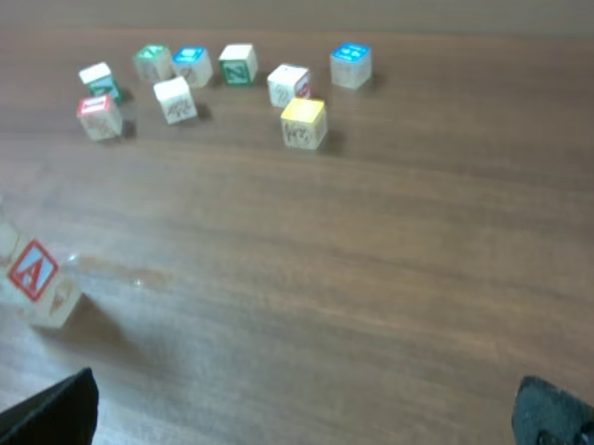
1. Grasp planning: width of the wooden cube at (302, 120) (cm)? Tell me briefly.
Around 3.6 centimeters, I'd say.
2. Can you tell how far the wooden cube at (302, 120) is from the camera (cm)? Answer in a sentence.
The depth is 35.8 centimeters.
